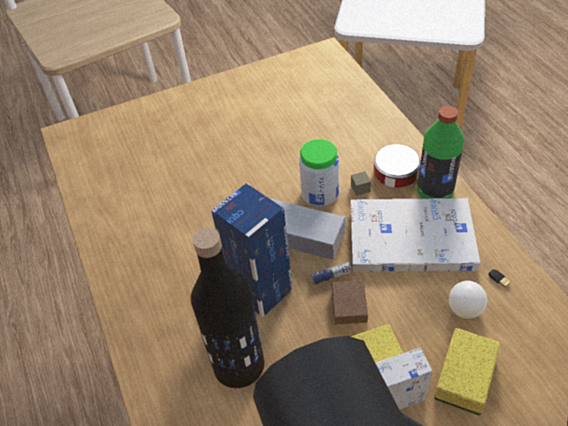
Query: Measure the straight-line distance from the sponge located at (467,371) to the block located at (360,183). Use centimetres.
Result: 39.3 centimeters
Query: Checking: how far is the spot at pixel (101,173) from the book located at (412,235) (centimetres)?
Result: 60.0 centimeters
Query: I want to know how far the spot at pixel (266,315) is from the can located at (396,166). Use centimetres.
Result: 36.8 centimeters
Query: Would you say the sponge located at (467,371) or the can located at (396,166) is farther from the camera?
Result: the can
Query: Depth reading at the block located at (360,183) (centimetres)?
Result: 112.2 centimeters
Query: How far off is the book located at (412,235) from whoever took this picture (centimetres)?
Result: 104.6 centimeters
